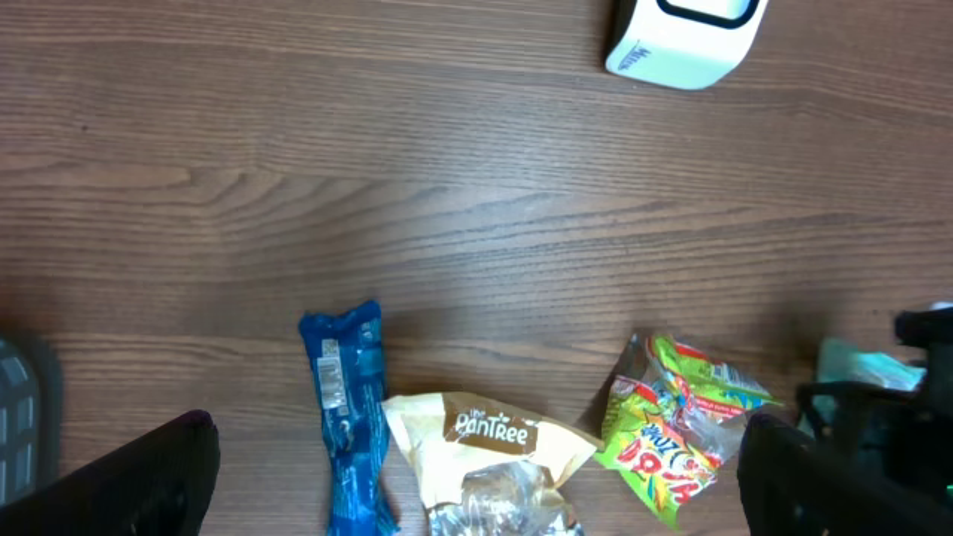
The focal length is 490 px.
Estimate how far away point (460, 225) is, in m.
0.377
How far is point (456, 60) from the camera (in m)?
0.369
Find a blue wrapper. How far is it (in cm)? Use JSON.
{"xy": [343, 337], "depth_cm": 34.8}
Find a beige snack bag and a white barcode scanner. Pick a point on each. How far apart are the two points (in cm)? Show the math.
Beige snack bag: pixel (492, 454), depth ≈ 34.5 cm
White barcode scanner: pixel (682, 39), depth ≈ 32.8 cm
Offset across the image ≈ 31.8 cm
Depth offset = 34.5 − 32.8 = 1.7 cm
Total distance = √(offset across the image² + depth offset²) = √(31.8² + 1.7²) = 31.8 cm
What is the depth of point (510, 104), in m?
0.376
